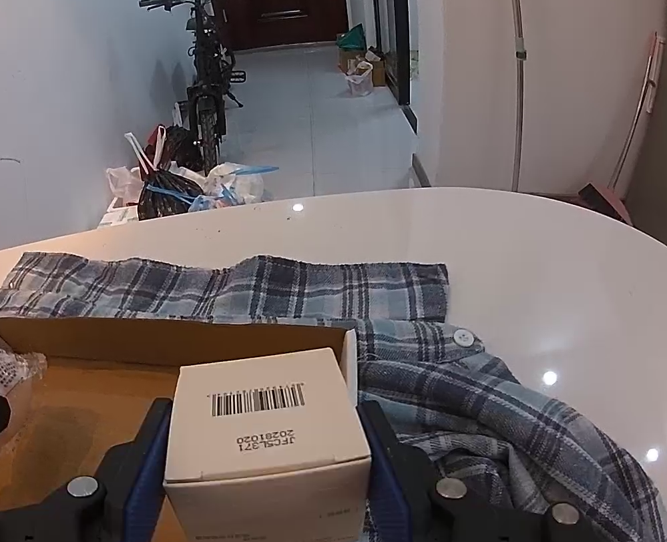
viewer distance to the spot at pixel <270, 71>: 294 centimeters
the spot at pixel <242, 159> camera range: 192 centimeters
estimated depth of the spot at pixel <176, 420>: 10 centimeters
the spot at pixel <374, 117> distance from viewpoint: 220 centimeters
